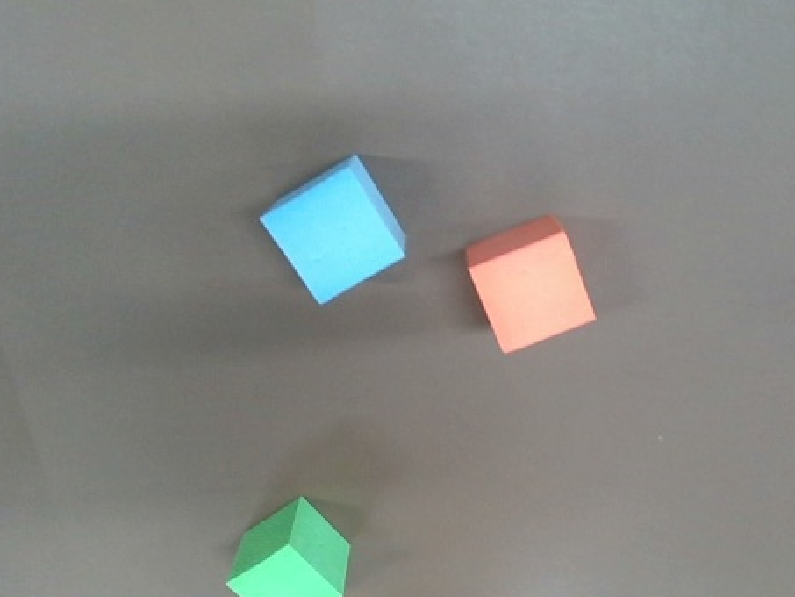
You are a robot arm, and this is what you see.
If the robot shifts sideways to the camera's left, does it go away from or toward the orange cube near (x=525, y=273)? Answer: away from
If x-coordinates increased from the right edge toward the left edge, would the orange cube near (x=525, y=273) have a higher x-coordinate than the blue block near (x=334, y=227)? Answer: no
